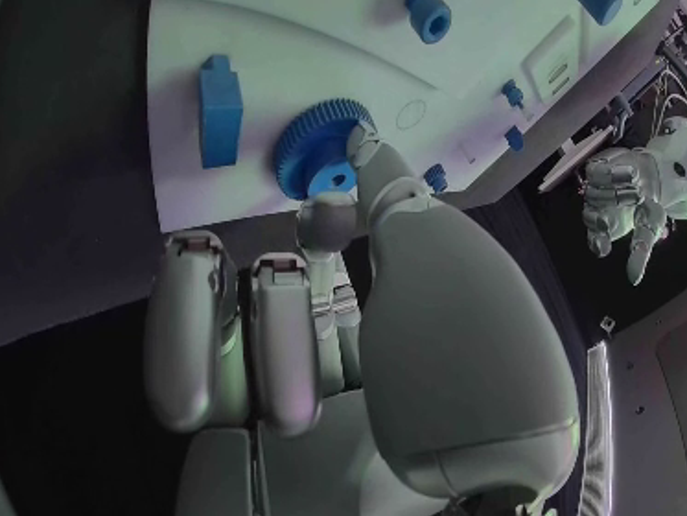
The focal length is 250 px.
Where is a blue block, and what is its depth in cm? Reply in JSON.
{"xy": [221, 107], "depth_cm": 5.8}
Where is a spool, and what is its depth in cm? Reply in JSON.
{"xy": [430, 11], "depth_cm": 6.7}
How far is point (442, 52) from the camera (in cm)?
10.7
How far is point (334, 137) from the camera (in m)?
0.117
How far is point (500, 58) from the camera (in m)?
0.143
